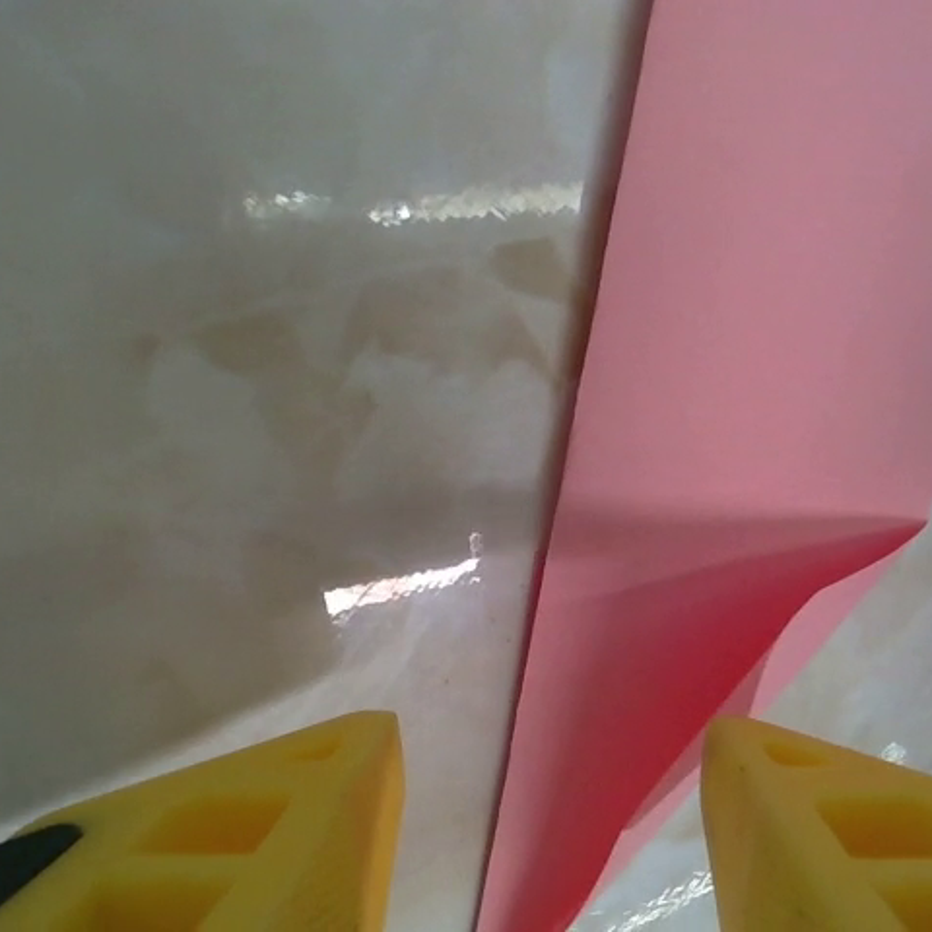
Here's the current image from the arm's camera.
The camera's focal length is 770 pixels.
**Question:** Which horizontal and vertical shift centers the end effector on the pink paper at pixel (x=830, y=154)?
A) left by 4 cm, down by 6 cm
B) right by 4 cm, down by 6 cm
C) left by 4 cm, up by 6 cm
D) right by 4 cm, up by 6 cm
**Answer:** D)

**Question:** Along the approach axis only, how far from the fingertips to the pink paper at pixel (x=830, y=154)?
A) 9 cm
B) 6 cm
C) 13 cm
D) 4 cm
**Answer:** B)

